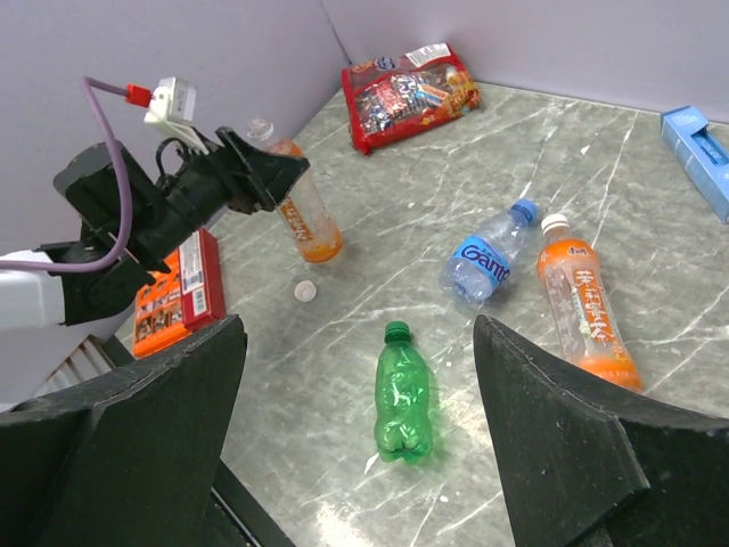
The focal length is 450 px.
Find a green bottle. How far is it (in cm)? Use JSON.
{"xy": [403, 430], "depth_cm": 43.7}
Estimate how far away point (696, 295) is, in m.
0.469
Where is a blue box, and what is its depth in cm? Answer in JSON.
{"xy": [702, 156], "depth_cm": 51.7}
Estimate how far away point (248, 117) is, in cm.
81.9
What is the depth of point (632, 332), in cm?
47.1
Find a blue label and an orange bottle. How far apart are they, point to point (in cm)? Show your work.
Blue label: pixel (474, 250), depth ≈ 50.9 cm
Orange bottle: pixel (567, 264), depth ≈ 46.9 cm
Offset across the image ≈ 9.1 cm
Depth offset = 50.9 − 46.9 = 4.0 cm
Straight-line distance = √(offset across the image² + depth offset²) = √(9.1² + 4.0²) = 9.9 cm
